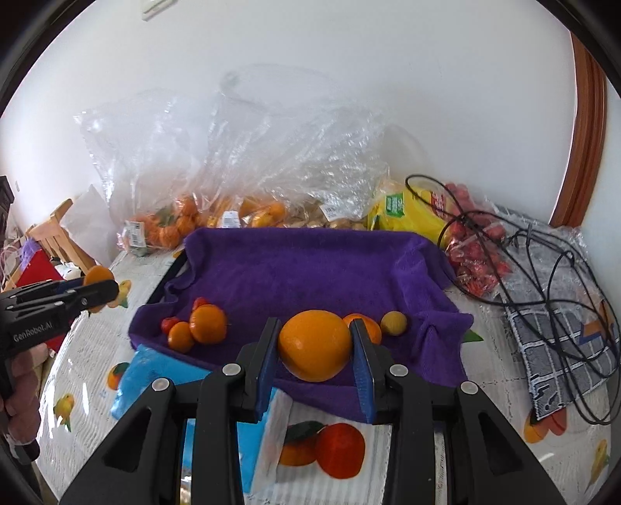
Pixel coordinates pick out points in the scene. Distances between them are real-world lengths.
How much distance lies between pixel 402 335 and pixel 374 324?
0.144 ft

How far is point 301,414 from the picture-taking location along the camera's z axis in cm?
18.3

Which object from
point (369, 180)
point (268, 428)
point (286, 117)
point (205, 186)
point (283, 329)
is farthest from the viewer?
point (205, 186)

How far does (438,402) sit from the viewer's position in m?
0.063

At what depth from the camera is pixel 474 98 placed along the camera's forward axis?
24.9 centimetres

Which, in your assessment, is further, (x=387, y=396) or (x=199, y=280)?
(x=199, y=280)

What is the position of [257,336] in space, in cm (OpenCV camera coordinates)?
(-6.1, 7.9, 24.5)

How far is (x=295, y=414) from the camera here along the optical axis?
18.3cm

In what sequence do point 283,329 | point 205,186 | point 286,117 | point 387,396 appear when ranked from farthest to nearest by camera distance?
point 205,186 → point 286,117 → point 283,329 → point 387,396

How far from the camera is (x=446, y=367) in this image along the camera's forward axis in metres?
0.170

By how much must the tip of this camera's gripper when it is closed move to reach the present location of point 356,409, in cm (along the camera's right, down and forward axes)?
(3.3, 8.0, 3.5)

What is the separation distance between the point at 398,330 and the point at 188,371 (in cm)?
19.2

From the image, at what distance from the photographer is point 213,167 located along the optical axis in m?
0.322

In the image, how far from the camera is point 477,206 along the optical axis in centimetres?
29.0

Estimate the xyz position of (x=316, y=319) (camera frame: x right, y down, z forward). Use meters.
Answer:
(0.001, 0.025, 0.107)

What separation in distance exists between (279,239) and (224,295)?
0.109 meters

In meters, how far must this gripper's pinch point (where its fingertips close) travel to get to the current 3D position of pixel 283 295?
0.159

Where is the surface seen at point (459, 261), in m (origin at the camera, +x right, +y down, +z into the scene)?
(0.180, -0.003, 0.258)

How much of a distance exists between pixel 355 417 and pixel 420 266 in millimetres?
166

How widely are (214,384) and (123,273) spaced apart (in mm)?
449

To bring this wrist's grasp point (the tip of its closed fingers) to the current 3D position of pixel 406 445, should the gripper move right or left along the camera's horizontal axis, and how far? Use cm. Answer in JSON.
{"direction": "right", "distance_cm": 2.2}

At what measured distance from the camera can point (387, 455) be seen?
145mm

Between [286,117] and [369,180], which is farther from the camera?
[369,180]

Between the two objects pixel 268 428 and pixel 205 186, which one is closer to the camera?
pixel 268 428

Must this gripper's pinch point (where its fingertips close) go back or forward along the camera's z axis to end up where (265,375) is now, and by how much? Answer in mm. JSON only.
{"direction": "back", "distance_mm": 50}

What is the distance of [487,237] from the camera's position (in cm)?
25.1

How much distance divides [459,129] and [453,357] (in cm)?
34.2
